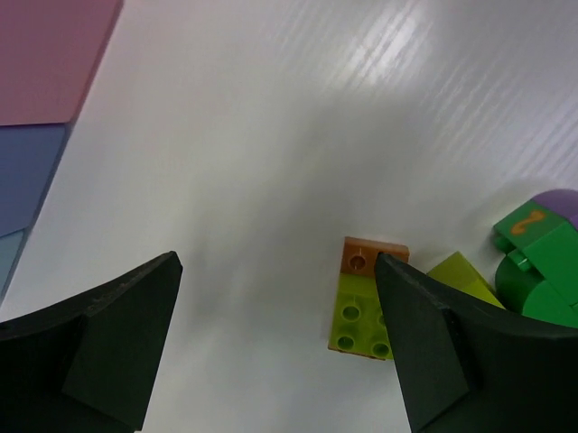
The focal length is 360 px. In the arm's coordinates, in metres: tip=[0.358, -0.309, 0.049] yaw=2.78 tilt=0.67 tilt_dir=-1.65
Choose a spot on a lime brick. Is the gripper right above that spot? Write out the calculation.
Lime brick: at (358, 329)
Spot straight below the gripper: (294, 236)
Offset right in the picture ≈ 0.035 m
Offset up in the picture ≈ -0.036 m
Picture right, in the arm's axes = (cos(yaw), sin(yaw)) = (cos(2.78), sin(2.78)) = (-0.935, 0.354)
Picture up, in the arm's axes = (-sin(yaw), cos(yaw)) = (-0.354, -0.935)
Move = offset right × picture right + offset up × picture up = 0.035 × (-0.935, 0.354) + (-0.036) × (-0.354, -0.935) = (-0.020, 0.046) m
New position = tip + move = (0.358, -0.309) + (-0.020, 0.046) = (0.338, -0.263) m
Distance to move = √((-0.020)² + 0.046²) = 0.050 m
Lined up (within 0.02 m)? 0.050 ≥ 0.02, so no
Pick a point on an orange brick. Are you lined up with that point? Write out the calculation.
Orange brick: at (359, 252)
Spot straight below the gripper: (294, 236)
Offset right in the picture ≈ 0.034 m
Offset up in the picture ≈ -0.004 m
Picture right, in the arm's axes = (cos(yaw), sin(yaw)) = (cos(2.78), sin(2.78)) = (-0.935, 0.354)
Picture up, in the arm's axes = (-sin(yaw), cos(yaw)) = (-0.354, -0.935)
Move = offset right × picture right + offset up × picture up = 0.034 × (-0.935, 0.354) + (-0.004) × (-0.354, -0.935) = (-0.030, 0.016) m
New position = tip + move = (0.358, -0.309) + (-0.030, 0.016) = (0.328, -0.293) m
Distance to move = √((-0.030)² + 0.016²) = 0.034 m
Lined up (within 0.02 m)? 0.034 ≥ 0.02, so no
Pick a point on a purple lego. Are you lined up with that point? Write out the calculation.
Purple lego: at (561, 202)
Spot straight below the gripper: (294, 236)
Offset right in the picture ≈ 0.119 m
Offset up in the picture ≈ 0.022 m
Picture right, in the arm's axes = (cos(yaw), sin(yaw)) = (cos(2.78), sin(2.78)) = (-0.935, 0.354)
Picture up, in the arm's axes = (-sin(yaw), cos(yaw)) = (-0.354, -0.935)
Move = offset right × picture right + offset up × picture up = 0.119 × (-0.935, 0.354) + 0.022 × (-0.354, -0.935) = (-0.119, 0.022) m
New position = tip + move = (0.358, -0.309) + (-0.119, 0.022) = (0.239, -0.287) m
Distance to move = √((-0.119)² + 0.022²) = 0.121 m
Lined up (within 0.02 m)? 0.121 ≥ 0.02, so no
